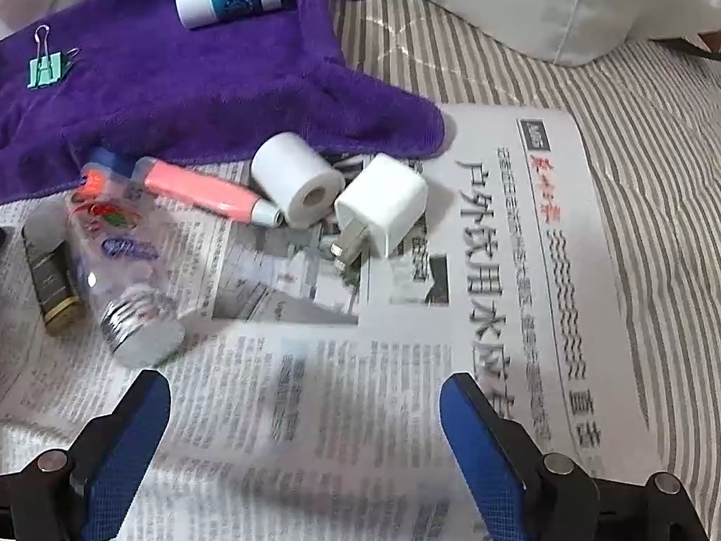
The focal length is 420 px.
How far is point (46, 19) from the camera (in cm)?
29.5
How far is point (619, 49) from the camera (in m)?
0.226
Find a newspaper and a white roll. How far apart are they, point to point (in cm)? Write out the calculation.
Newspaper: at (302, 535), depth ≈ 11.9 cm
White roll: at (294, 177), depth ≈ 16.5 cm
Offset in the image plane ≈ 12.5 cm
Depth offset = 16.5 - 11.9 = 4.6 cm
Total distance = √(offset in the image plane² + depth offset²) = √(12.5² + 4.6²) = 13.3 cm
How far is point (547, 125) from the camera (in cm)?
17.9
